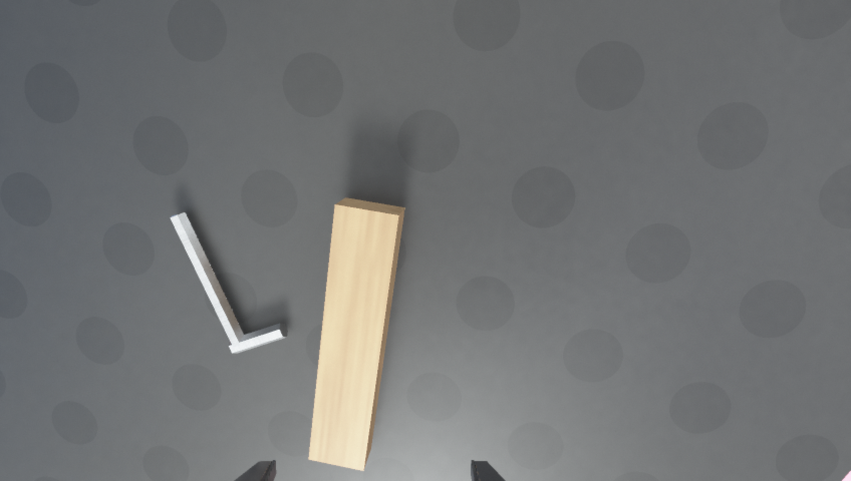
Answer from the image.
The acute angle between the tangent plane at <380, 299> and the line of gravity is 89 deg.
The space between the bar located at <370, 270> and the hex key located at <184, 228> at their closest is 1.8 centimetres.
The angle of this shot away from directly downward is 16 deg.
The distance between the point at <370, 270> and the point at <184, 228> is 8.0 centimetres.
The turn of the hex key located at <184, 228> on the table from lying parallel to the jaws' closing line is 68 deg.
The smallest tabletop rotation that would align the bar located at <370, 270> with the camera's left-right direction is 82 deg.
